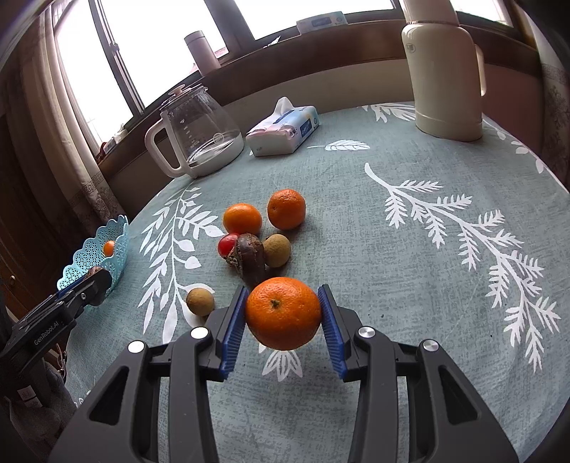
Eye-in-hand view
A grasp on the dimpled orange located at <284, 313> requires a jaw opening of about 3.7 cm.
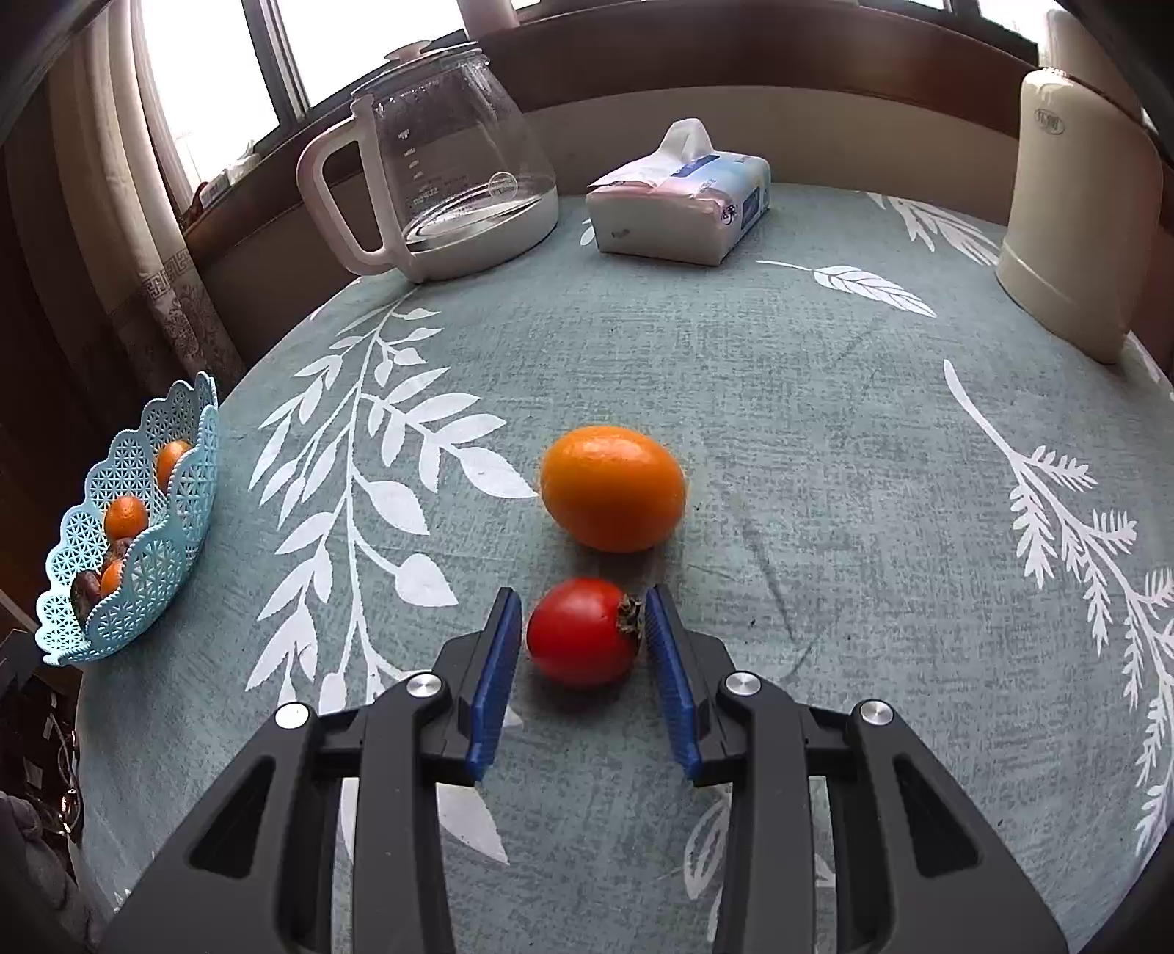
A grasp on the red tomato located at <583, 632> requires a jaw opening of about 2.9 cm.
